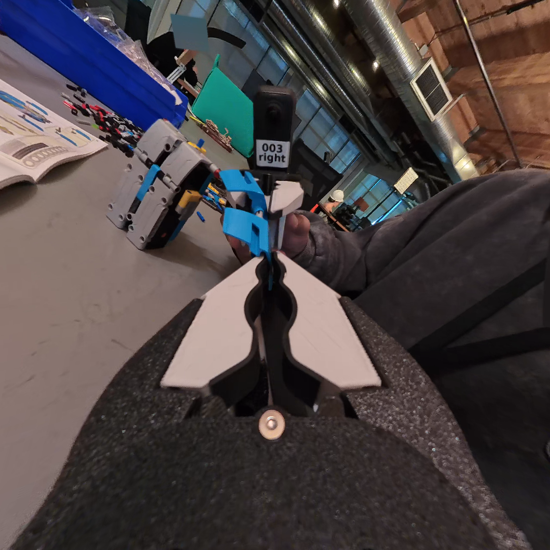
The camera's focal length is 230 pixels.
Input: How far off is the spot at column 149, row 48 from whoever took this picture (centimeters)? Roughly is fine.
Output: 262
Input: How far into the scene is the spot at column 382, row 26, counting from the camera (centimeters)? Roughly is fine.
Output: 276
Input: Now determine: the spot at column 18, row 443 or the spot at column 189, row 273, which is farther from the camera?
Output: spot at column 189, row 273
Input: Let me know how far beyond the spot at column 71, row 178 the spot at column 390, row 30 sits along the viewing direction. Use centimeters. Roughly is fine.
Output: 253
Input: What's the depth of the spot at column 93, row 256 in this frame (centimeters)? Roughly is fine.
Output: 20
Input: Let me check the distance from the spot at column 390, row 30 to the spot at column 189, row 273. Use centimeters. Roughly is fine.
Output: 415
